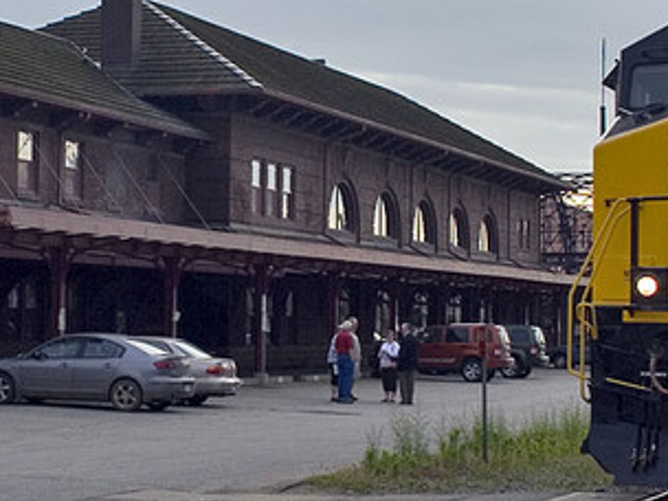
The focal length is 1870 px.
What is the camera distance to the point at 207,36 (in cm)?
5516

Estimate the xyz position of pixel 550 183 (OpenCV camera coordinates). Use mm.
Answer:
(9071, -2828, 79338)

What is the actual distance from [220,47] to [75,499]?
3777 centimetres

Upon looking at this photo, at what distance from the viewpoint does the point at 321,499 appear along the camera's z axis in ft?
56.7

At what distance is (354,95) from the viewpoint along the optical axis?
2535 inches

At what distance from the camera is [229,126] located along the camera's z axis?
2031 inches

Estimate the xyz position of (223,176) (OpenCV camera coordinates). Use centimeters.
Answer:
(-305, -203, 5143)

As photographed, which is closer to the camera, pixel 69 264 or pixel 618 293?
pixel 618 293

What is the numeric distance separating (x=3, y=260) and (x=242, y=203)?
12.6 metres

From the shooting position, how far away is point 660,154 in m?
16.1

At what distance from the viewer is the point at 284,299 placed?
53.7 m

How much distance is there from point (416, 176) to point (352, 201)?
6144 millimetres

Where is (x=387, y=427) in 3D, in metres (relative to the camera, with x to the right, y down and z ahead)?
(0.82, 2.72, 29.04)

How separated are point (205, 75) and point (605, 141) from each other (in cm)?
3558

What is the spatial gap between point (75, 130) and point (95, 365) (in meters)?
14.8

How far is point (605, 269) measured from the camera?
16312 millimetres

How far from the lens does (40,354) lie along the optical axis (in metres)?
33.7

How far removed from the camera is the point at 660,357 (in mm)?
15780

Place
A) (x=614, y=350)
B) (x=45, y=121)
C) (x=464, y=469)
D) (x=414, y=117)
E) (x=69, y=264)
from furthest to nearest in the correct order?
(x=414, y=117), (x=45, y=121), (x=69, y=264), (x=464, y=469), (x=614, y=350)

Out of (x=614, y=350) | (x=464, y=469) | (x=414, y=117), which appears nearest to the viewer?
(x=614, y=350)

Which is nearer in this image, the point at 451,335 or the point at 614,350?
the point at 614,350

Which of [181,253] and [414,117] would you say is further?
[414,117]

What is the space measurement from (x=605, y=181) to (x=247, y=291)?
35.2m
